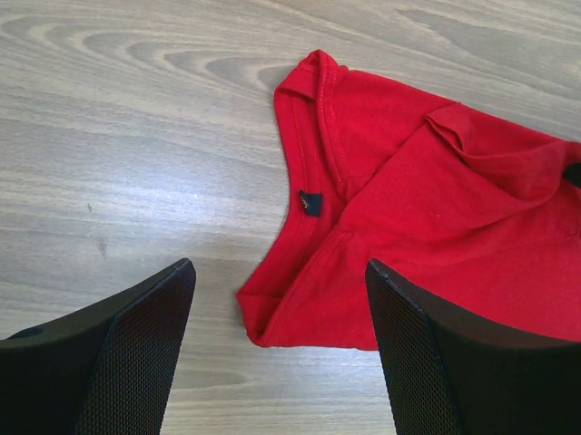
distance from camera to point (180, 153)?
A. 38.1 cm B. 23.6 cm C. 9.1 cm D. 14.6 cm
B. 23.6 cm
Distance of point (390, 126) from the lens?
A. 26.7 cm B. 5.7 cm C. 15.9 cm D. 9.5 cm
A. 26.7 cm
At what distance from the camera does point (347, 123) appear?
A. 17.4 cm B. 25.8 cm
B. 25.8 cm
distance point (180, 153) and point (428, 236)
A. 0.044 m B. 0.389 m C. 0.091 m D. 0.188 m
D. 0.188 m
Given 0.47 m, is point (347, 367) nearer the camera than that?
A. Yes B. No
A. Yes
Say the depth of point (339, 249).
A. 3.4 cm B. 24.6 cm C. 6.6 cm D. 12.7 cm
B. 24.6 cm
